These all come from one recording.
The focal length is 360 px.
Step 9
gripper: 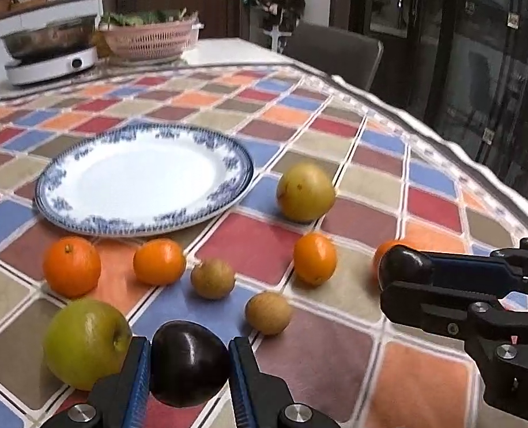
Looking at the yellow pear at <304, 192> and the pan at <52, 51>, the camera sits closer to the yellow pear.
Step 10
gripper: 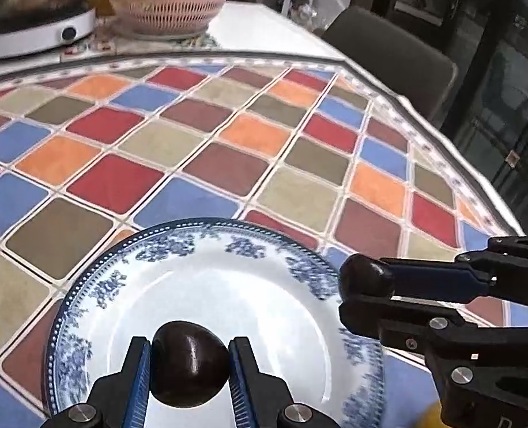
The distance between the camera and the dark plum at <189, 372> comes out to 10cm.
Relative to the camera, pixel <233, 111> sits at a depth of 43cm.
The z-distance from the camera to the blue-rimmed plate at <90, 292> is 20cm.
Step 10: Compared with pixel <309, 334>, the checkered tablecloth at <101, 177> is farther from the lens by 6cm.
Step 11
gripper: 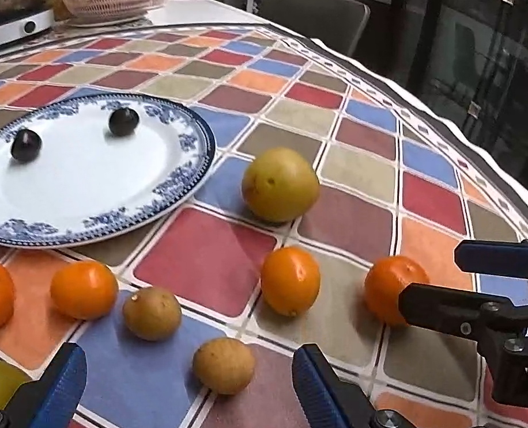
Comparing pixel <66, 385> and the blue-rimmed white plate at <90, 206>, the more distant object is the blue-rimmed white plate at <90, 206>.
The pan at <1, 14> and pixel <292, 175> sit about 75cm from each other.
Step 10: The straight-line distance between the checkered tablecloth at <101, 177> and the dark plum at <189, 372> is 25cm.
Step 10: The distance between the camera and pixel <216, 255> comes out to 26cm.
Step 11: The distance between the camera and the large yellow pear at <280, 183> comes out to 21cm.
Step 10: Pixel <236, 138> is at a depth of 38cm.
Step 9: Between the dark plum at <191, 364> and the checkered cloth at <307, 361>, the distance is 11cm.
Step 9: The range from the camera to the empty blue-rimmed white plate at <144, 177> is 34cm.
